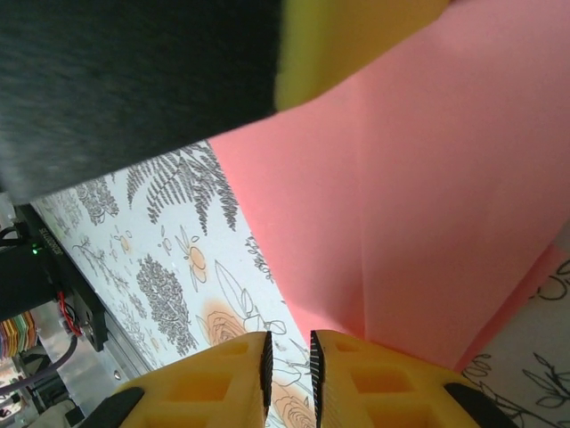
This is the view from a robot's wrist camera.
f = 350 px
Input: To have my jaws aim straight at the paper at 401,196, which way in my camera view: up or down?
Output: Up
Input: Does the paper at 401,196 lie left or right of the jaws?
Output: Right
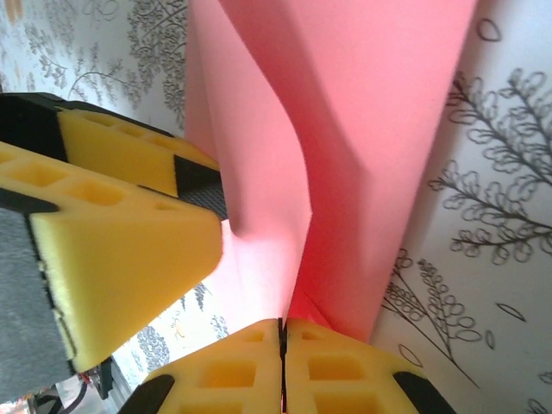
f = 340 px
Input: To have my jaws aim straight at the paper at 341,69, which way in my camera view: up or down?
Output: Up
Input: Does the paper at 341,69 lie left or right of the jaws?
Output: Right
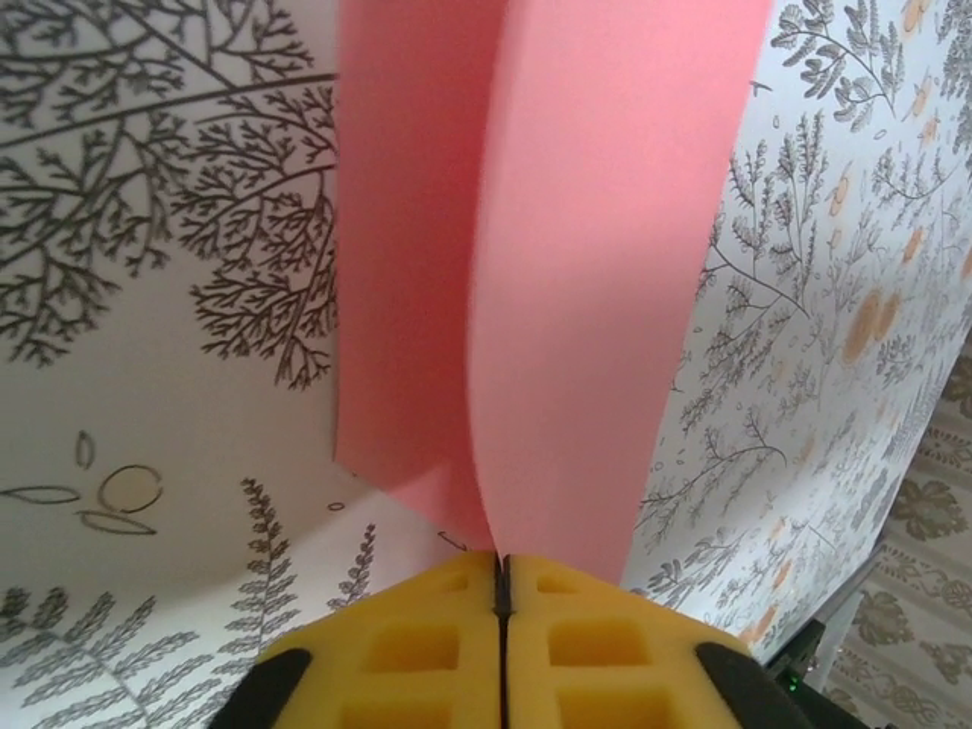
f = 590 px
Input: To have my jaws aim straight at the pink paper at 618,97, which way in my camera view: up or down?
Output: Up
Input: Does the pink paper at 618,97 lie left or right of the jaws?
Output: Right
